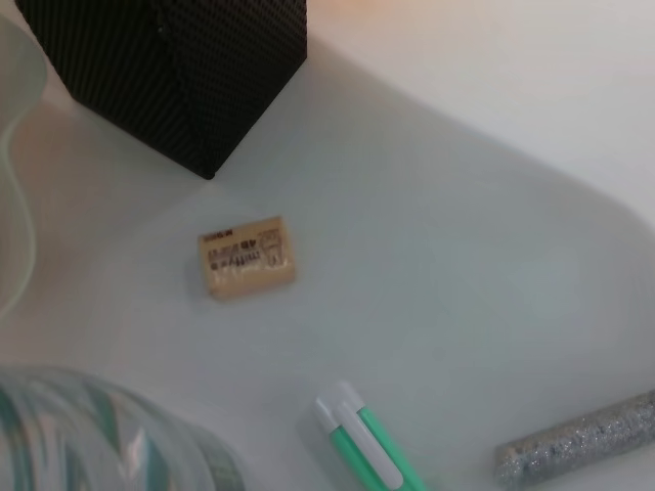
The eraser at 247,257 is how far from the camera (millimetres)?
222
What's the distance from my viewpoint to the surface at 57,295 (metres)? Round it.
0.23
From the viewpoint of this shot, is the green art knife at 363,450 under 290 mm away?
yes
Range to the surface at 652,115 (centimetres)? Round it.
26
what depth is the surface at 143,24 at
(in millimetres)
169
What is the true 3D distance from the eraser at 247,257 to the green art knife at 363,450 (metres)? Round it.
0.08
